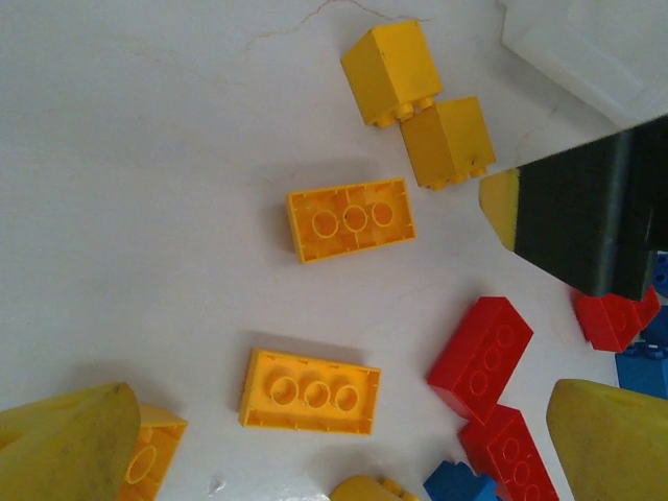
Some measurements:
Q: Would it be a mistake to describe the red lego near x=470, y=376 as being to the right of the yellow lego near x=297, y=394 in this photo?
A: No.
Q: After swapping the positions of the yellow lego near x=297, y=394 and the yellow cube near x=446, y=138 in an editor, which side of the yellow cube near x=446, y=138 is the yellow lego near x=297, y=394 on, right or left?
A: Right.
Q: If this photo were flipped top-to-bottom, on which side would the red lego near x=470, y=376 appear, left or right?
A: Right.
